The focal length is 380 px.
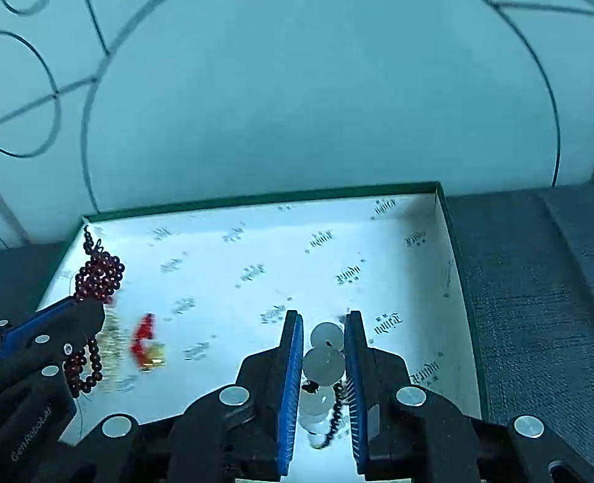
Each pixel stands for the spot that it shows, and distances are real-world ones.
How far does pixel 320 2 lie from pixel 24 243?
1.611 feet

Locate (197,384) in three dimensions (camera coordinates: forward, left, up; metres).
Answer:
(0.233, 0.066, -0.094)

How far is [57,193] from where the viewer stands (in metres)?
0.378

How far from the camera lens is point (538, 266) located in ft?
0.782

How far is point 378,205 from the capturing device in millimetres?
288

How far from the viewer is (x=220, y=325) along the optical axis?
0.263 meters

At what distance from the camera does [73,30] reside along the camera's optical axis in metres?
0.245

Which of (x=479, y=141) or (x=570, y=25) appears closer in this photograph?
(x=570, y=25)

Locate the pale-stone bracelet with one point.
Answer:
(325,362)

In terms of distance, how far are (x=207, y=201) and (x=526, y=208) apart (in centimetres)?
27.1

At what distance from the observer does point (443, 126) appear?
0.982ft

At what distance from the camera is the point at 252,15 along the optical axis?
243mm

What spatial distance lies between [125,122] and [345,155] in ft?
0.670

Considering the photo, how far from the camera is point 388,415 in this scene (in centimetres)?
6.9

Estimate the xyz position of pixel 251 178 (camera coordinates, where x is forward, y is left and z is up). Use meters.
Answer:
(0.350, 0.043, 0.058)

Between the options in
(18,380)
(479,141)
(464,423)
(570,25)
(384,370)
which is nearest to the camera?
(464,423)

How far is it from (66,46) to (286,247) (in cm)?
26.6

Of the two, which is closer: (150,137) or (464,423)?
(464,423)
